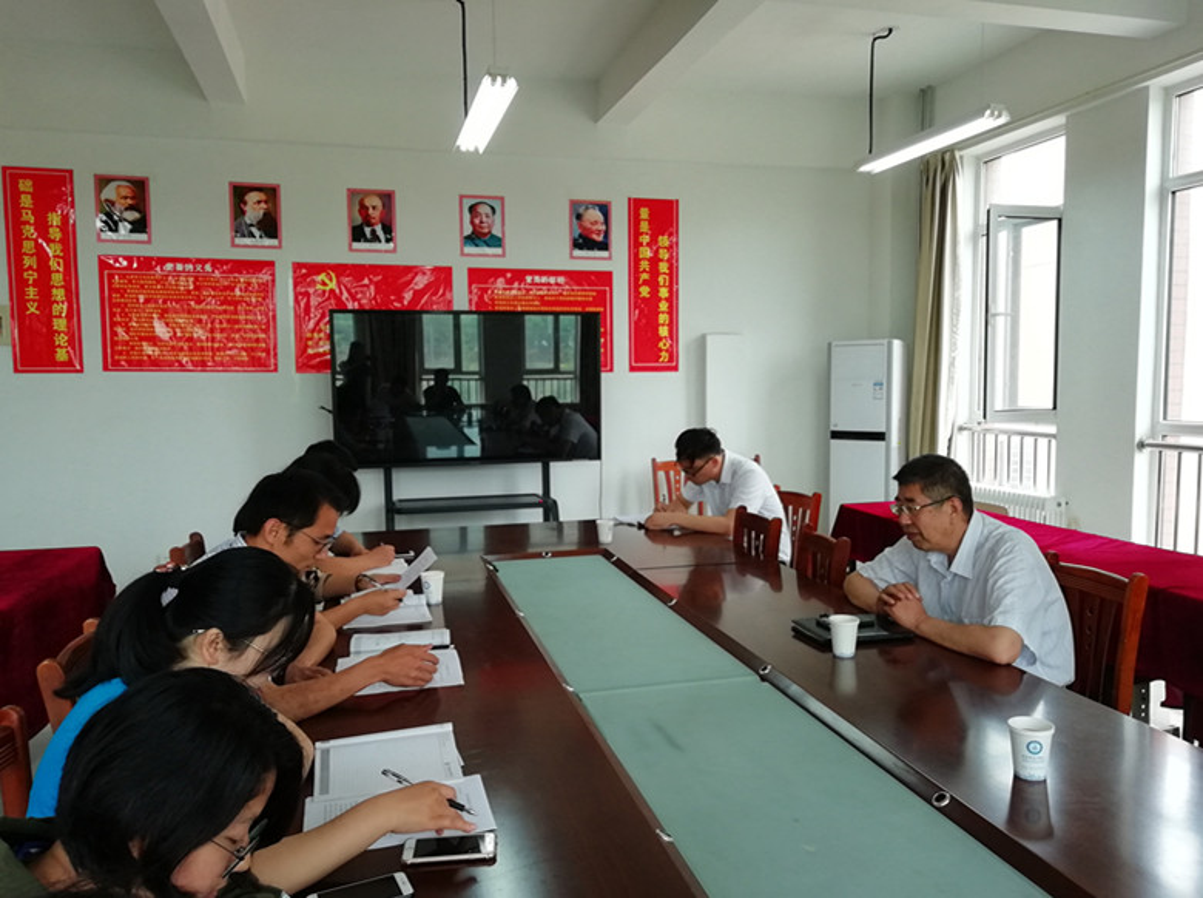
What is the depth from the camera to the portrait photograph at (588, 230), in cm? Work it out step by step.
Edges: (589, 200), (589, 259)
Actual span across the line of sight ≈ 39.0 cm
Span in pixels = 259 − 200 = 59 px
Focal length ≈ 900 px
Depth = focal length × actual span ÷ span in pixels = 900 × 39.0 ÷ 59 = 594.9 cm
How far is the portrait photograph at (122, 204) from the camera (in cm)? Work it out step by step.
Edges: (122, 176), (122, 242)
Actual span across the line of sight ≈ 39.9 cm
Span in pixels = 242 − 176 = 66 px
Depth = focal length × actual span ÷ span in pixels = 900 × 39.9 ÷ 66 = 544.1 cm
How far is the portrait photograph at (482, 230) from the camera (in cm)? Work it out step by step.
Edges: (482, 196), (482, 257)
Actual span across the line of sight ≈ 38.9 cm
Span in pixels = 257 − 196 = 61 px
Depth = focal length × actual span ÷ span in pixels = 900 × 38.9 ÷ 61 = 573.9 cm
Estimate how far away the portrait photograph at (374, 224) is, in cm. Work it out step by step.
Edges: (371, 189), (371, 251)
Actual span across the line of sight ≈ 38.7 cm
Span in pixels = 251 − 189 = 62 px
Depth = focal length × actual span ÷ span in pixels = 900 × 38.7 ÷ 62 = 561.8 cm
